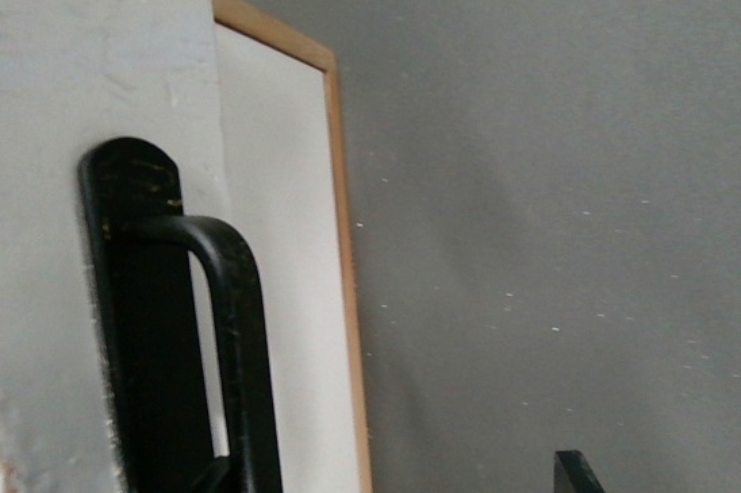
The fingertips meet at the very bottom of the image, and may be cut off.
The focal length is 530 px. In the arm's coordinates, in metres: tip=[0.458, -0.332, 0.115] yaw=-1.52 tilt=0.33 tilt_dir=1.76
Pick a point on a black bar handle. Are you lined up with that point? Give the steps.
Black bar handle: at (238, 351)
Going straight down, the gripper lands at: (493, 372)
Gap right in the picture: about -0.024 m
Gap up in the picture: about 0.053 m
Picture right, in the arm's axes = (cos(yaw), sin(yaw)) = (cos(-1.52), sin(-1.52)) = (0.051, -0.999)
Picture up, in the arm's axes = (-sin(yaw), cos(yaw)) = (0.999, 0.051)
Move = gap right * picture right + gap up * picture up = -0.024 * (0.051, -0.999) + 0.053 * (0.999, 0.051) = (0.052, 0.027) m
Target = tip + move = (0.458, -0.332) + (0.052, 0.027) = (0.510, -0.305) m
Length of the move = sqrt(0.052^2 + 0.027^2) = 0.059 m
Lined up (within 0.02 m)? 0.059 >= 0.02, so no
